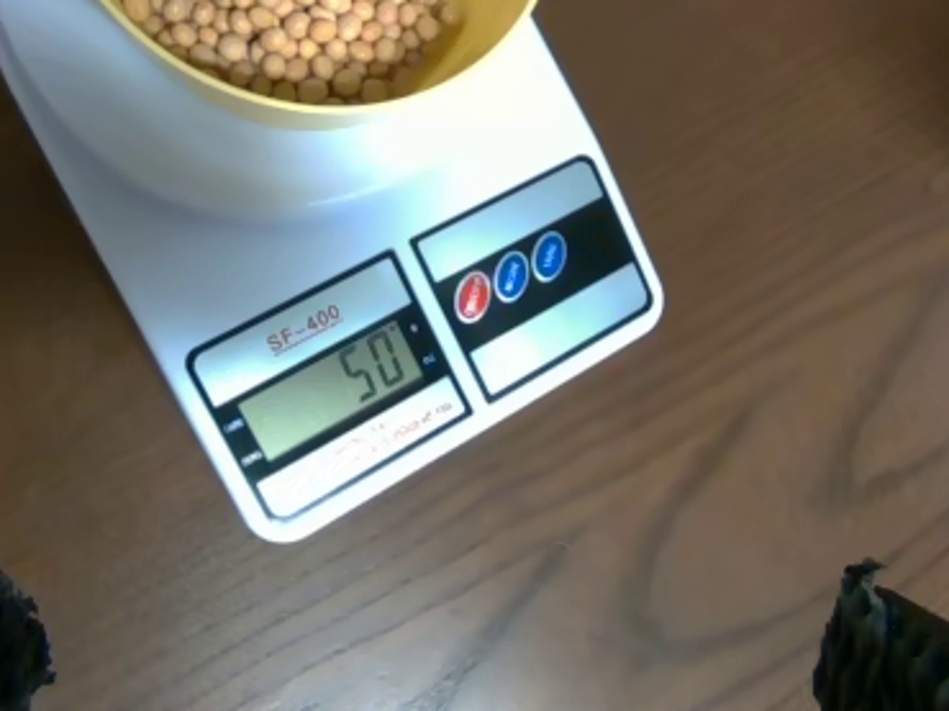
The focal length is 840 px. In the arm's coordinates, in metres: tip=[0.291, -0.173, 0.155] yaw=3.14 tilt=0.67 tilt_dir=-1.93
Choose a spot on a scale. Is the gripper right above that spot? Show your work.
Scale: pixel (383, 273)
Where the gripper would land: (294, 541)
Error right in the image: about 0.022 m
Error up in the image: about 0.077 m
Image right, in the arm's axes = (cos(yaw), sin(yaw)) = (cos(3.14), sin(3.14)) = (-1.000, 0.002)
Image up, in the arm's axes = (-sin(yaw), cos(yaw)) = (-0.002, -1.000)
Move = error right * image right + error up * image up = 0.022 * (-1.000, 0.002) + 0.077 * (-0.002, -1.000) = (-0.022, -0.077) m
Target = tip + move = (0.291, -0.173) + (-0.022, -0.077) = (0.269, -0.250) m
Distance to move = sqrt((-0.022)^2 + (-0.077)^2) = 0.080 m
Lined up (within 0.02 m)? 0.080 >= 0.02, so no
